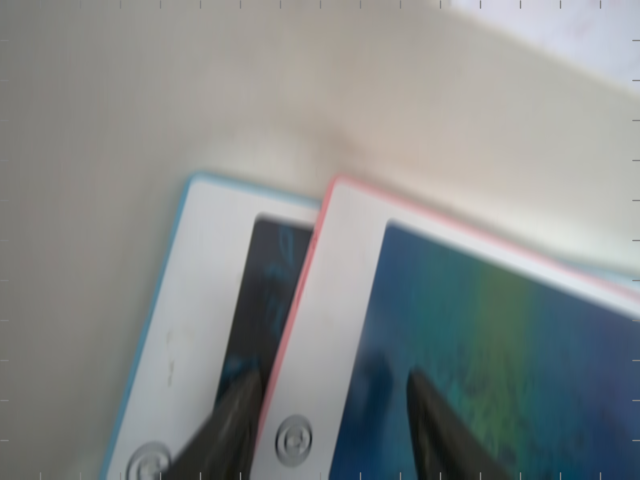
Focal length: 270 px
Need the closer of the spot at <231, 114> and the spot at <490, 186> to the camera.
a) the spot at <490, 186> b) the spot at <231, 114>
b
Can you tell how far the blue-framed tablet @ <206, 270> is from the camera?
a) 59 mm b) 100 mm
b
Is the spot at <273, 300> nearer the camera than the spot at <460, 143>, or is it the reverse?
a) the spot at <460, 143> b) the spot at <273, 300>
b
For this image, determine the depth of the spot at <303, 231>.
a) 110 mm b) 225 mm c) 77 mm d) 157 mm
a
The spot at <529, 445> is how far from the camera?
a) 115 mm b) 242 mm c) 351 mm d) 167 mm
a
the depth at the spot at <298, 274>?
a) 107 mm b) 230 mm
a
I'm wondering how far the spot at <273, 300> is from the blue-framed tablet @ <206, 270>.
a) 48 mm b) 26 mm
b
